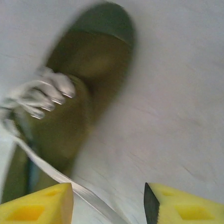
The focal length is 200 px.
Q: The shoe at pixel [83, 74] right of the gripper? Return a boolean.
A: false
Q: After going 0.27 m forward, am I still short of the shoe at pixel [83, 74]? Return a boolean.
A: false
